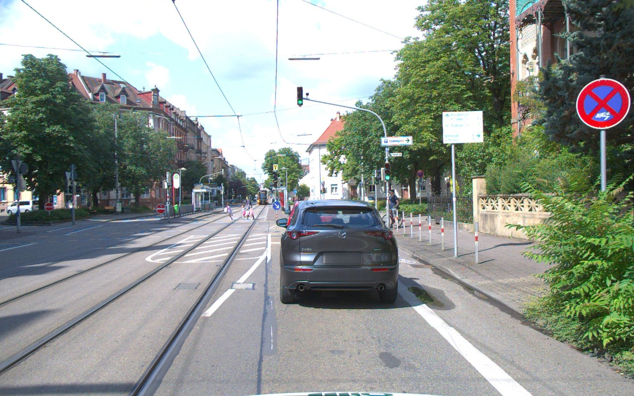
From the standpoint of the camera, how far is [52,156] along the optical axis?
43.7m

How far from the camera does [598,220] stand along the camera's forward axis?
222 inches

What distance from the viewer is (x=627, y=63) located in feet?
33.7

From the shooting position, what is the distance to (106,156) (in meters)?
53.1

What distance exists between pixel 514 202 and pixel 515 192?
334mm

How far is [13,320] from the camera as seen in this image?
7.04 m

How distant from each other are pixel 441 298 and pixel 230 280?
160 inches

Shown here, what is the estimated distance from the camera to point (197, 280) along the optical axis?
10075 millimetres

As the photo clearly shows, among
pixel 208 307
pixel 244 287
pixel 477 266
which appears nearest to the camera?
pixel 208 307

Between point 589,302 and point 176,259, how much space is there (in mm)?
10917

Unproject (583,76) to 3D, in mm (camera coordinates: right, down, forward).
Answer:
(5608, -2415, 11447)

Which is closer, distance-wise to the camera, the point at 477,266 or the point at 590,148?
the point at 477,266

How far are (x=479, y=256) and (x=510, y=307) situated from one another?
5108 mm

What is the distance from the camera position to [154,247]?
57.7ft

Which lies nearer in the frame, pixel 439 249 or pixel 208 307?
pixel 208 307

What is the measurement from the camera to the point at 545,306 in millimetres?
6830

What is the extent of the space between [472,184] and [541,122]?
27.7 feet

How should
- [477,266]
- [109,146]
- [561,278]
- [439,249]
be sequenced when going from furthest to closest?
[109,146]
[439,249]
[477,266]
[561,278]

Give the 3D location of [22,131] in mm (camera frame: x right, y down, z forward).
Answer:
(-24587, -4929, 43805)

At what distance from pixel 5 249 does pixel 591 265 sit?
68.2ft

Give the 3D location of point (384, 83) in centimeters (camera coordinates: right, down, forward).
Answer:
(615, -1055, 5304)

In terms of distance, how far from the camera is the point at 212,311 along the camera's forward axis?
24.1ft

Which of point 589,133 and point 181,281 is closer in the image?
point 181,281
